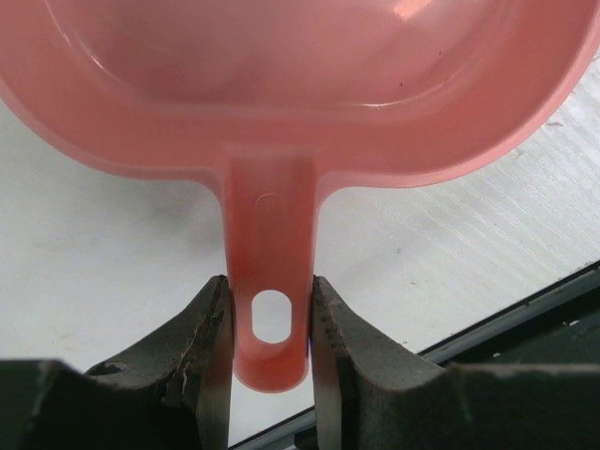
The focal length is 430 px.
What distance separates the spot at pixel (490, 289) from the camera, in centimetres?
About 18.8cm from the camera.
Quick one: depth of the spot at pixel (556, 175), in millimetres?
Depth: 149mm.
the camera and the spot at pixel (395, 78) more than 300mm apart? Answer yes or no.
no
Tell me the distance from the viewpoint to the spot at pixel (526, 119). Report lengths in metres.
Roughly 0.101m.
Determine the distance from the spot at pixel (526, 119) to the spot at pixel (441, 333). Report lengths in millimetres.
Straight line: 133mm.
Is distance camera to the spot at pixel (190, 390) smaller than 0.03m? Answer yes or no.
no
